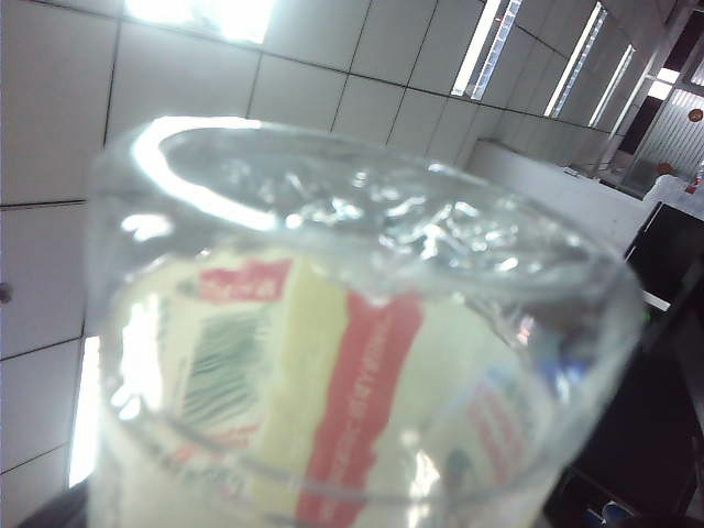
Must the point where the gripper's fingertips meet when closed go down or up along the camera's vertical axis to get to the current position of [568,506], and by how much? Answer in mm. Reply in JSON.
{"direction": "down", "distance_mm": 578}

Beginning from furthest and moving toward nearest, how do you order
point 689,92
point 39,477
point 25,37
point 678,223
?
point 689,92, point 678,223, point 39,477, point 25,37

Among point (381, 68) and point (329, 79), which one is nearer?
point (329, 79)

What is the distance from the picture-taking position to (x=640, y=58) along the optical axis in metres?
5.18

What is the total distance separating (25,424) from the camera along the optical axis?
1758 mm

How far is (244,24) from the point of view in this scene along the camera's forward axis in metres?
1.68

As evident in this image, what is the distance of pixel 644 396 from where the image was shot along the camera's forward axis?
1264mm

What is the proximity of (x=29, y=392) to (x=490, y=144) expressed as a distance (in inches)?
127.29

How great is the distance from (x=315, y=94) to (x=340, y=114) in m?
0.23

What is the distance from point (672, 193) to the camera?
2.89 m

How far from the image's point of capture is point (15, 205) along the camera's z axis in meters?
1.37

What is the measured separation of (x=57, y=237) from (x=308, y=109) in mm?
1076

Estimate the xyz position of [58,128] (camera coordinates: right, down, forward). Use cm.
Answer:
(-81.6, -37.0, 135.3)

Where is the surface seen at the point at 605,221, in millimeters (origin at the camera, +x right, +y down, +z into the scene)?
(1708, -305, 3510)

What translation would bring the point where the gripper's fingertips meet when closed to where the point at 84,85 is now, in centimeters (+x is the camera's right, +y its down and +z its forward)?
(-73.7, -52.3, 125.6)

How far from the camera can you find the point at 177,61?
153.5cm

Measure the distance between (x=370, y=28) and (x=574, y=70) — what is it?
268.7 cm

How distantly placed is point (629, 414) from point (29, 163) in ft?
5.50

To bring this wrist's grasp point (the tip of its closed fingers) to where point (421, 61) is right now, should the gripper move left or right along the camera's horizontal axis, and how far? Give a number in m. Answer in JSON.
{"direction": "right", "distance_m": 0.320}

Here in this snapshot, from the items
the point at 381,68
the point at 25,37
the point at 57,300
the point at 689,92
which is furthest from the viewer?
the point at 689,92

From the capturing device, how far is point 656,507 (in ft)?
3.50

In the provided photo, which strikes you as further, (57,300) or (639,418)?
(57,300)

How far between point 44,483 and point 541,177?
342.2 centimetres

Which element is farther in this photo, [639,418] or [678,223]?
[678,223]

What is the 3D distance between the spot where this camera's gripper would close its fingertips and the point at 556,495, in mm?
1433

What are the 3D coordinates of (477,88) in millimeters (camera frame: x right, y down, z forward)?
(736, -1117, 3164)

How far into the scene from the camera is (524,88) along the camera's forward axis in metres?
3.67
